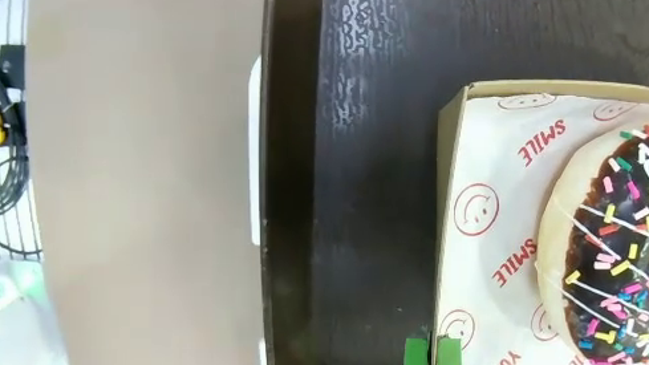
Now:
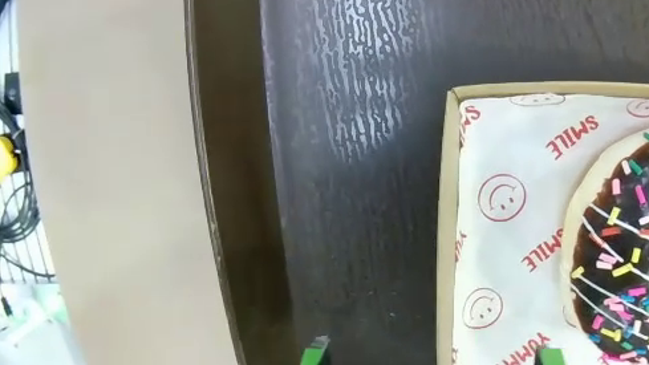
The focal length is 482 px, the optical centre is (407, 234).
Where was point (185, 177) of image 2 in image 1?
[185, 169]
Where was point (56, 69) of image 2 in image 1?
[64, 50]
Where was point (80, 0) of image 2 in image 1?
out of view
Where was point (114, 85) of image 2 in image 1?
[123, 73]
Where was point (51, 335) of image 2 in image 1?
[23, 312]
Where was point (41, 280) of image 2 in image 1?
[17, 257]
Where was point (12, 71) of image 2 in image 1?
[10, 42]
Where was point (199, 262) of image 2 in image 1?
[191, 252]
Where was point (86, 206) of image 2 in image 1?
[82, 189]
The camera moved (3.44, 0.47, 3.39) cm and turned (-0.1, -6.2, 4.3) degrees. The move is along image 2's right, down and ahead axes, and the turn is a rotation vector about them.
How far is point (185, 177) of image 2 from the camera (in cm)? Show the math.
Match in image 1: (185, 169)
Lens distortion: too large to triangulate
Estimated depth: about 39.5 cm
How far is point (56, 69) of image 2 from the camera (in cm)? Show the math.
Match in image 1: (64, 50)
Lens distortion: too large to triangulate
Estimated depth: about 35.5 cm
